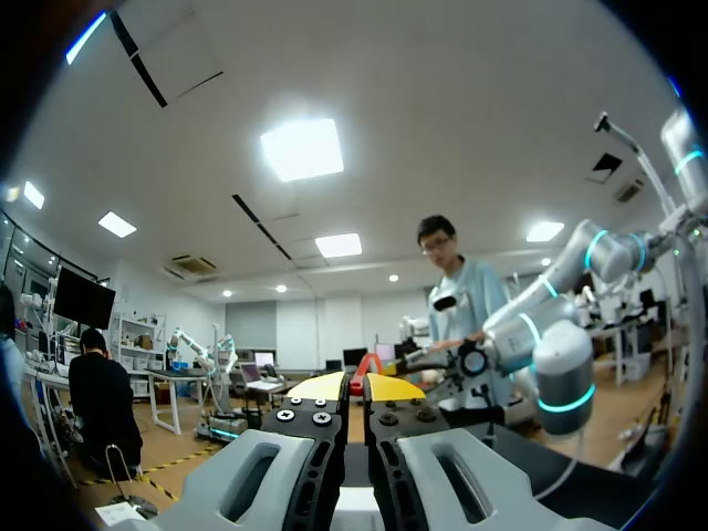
**Would the spot at (482,168) be more than 3m from the camera in this shot? (yes/no)**
No.

**What depth would a depth sensor at the camera report for the spot at (507,445), in m?**
0.40

**Is it the case that the spot at (257,341) is closer to the camera than the spot at (388,226)? (yes/no)**
No.

